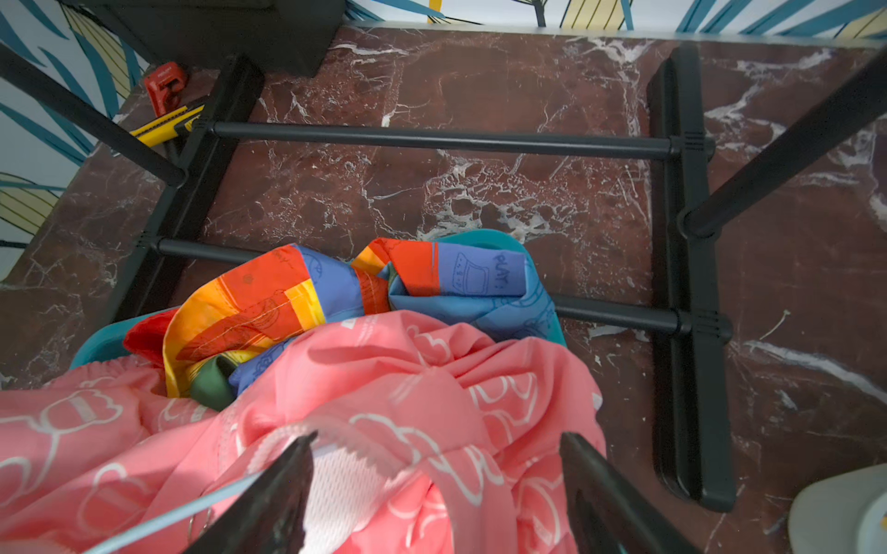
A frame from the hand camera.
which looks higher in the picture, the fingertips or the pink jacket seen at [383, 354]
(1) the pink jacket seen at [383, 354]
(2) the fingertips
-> (1) the pink jacket seen at [383, 354]
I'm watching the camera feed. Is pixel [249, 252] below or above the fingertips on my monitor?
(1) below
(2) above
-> (2) above
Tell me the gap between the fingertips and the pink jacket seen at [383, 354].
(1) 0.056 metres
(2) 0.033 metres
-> (1) 0.056 metres
